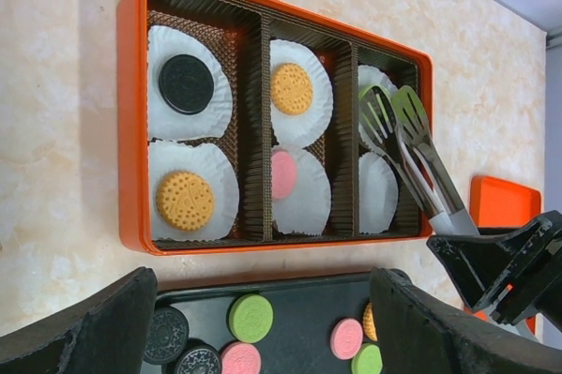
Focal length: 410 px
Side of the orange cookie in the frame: left.
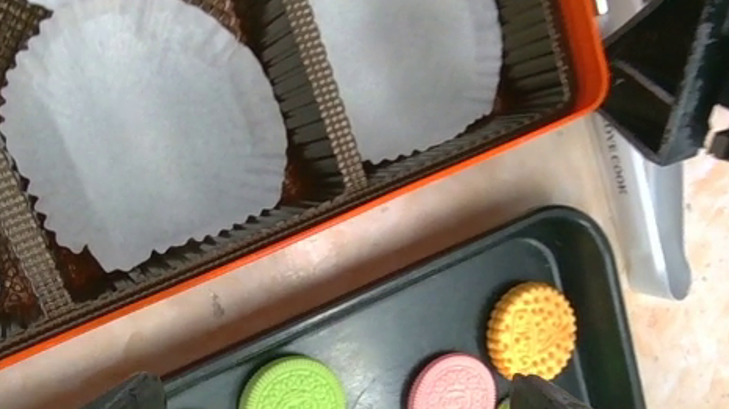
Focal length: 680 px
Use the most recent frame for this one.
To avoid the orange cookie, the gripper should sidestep left.
